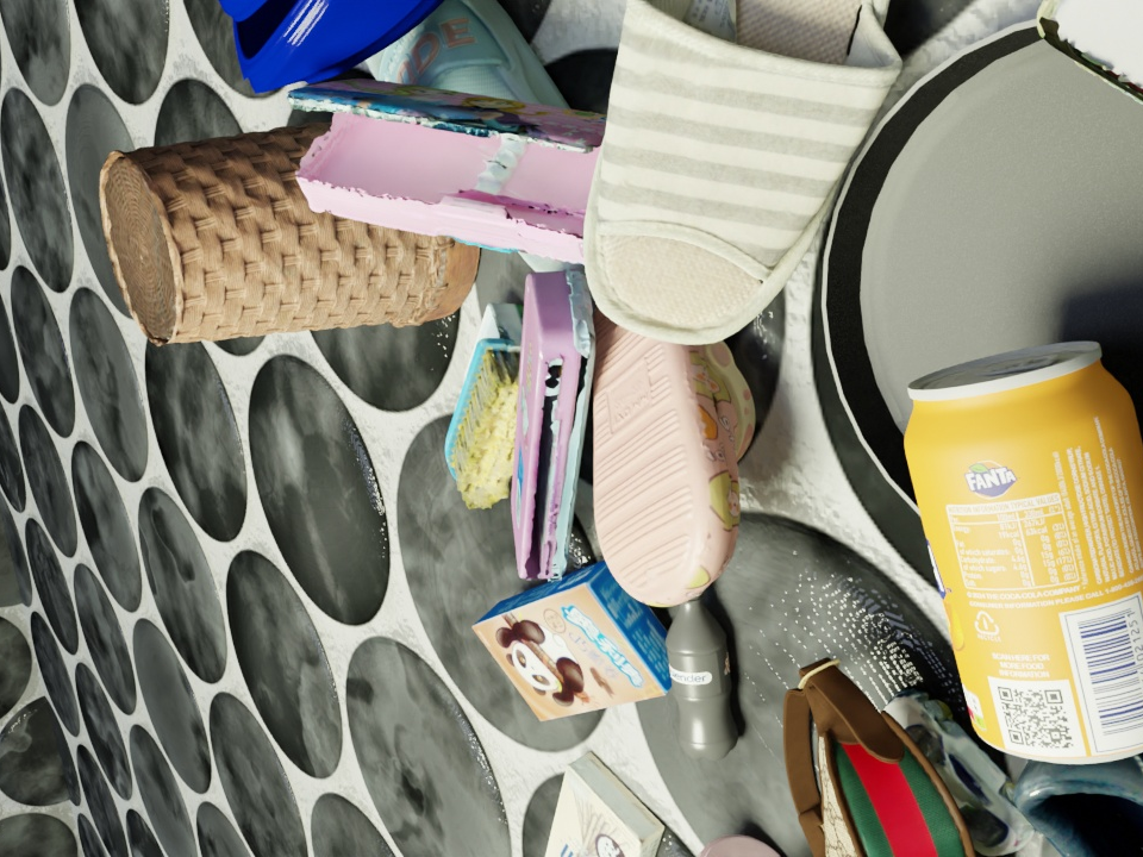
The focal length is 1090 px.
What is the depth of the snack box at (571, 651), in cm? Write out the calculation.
Edges: (507, 677), (657, 618)
Real size across the line of sight ≈ 10.8 cm
Apparent size = √((657 − 507)² + (677 − 618)²) = 161 px
Depth = focal length × real size ÷ apparent size = 1090 × 10.8 ÷ 161 = 73.1 cm
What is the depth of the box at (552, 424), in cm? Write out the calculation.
Edges: (562, 270), (542, 579)
Real size across the line of sight ≈ 18.7 cm
Apparent size = √((562 − 542)² + (579 − 270)²) = 310 px
Depth = focal length × real size ÷ apparent size = 1090 × 18.7 ÷ 310 = 65.8 cm
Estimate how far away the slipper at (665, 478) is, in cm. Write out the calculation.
Edges: (665, 341), (665, 607)
Real size across the line of sight ≈ 14.3 cm
Apparent size = 607 − 341 = 266 px
Depth = focal length × real size ÷ apparent size = 1090 × 14.3 ÷ 266 = 58.6 cm
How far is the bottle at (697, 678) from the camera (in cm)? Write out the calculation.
Edges: (692, 599), (710, 759)
Real size across the line of sight ≈ 9.6 cm
Apparent size = √((710 − 692)² + (759 − 599)²) = 161 px
Depth = focal length × real size ÷ apparent size = 1090 × 9.6 ÷ 161 = 65.0 cm
